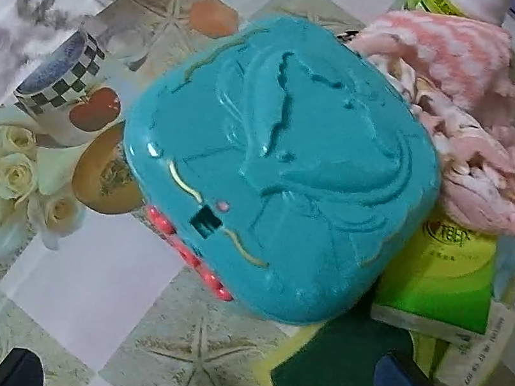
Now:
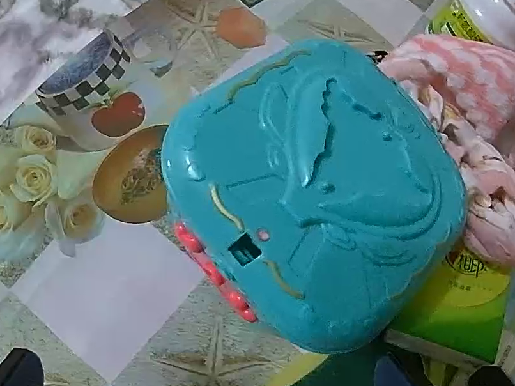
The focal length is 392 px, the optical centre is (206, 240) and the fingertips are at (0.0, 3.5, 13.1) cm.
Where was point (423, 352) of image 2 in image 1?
[411, 327]
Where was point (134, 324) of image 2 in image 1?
[116, 312]
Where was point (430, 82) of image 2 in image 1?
[400, 55]
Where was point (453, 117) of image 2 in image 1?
[427, 89]
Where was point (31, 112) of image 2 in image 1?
[11, 113]
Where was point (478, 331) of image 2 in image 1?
[466, 302]
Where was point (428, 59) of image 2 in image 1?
[397, 33]
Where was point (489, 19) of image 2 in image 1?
out of view
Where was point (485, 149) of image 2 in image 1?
[461, 118]
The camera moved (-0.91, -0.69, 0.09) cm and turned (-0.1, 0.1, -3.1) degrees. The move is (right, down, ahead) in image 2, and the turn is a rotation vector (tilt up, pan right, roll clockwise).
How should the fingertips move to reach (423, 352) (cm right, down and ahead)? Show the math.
In image 1: (411, 327)
Lens distortion: too large to triangulate
Depth by eye: about 13.4 cm
Right of the camera: about 8.6 cm
Down from the camera: about 4.4 cm
Offset = (right, down, depth) - fingertips = (8.6, 4.4, 13.4) - (0.0, 3.5, 13.1) = (8.6, 0.9, 0.3) cm
Is that point where the fingertips would close? no
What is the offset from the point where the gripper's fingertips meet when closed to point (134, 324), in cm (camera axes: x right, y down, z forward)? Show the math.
In image 1: (116, 312)
Lens distortion: small
Without the rotation = (116, 312) rotated by (0.1, -0.1, 3.1) degrees = (112, 306)
Parallax in x = 112 - 134 = -22 px
Pixels from centre = 112 - 206 = -94 px
Depth = (focal length * move right - pixels from centre * move ahead) / parallax = (392 * (-0.91) - (-94) * 0.09) / (-22) = (-356.72 - (-8.46)) / (-22) = -348.26 / (-22) = 15.8 cm
Right of the camera = (x - centre x) * depth / focal length = (134 - 206) * 15.8 / 392 = -2.9 cm
Down from the camera = (y - centre y) * depth / focal length = (324 - 240) * 15.8 / 392 = 3.4 cm
Offset = (right, down, depth) - fingertips = (-2.9, 3.4, 15.8) - (0.0, 3.5, 13.1) = (-2.9, -0.1, 2.7) cm
Is that point where the fingertips would close? no
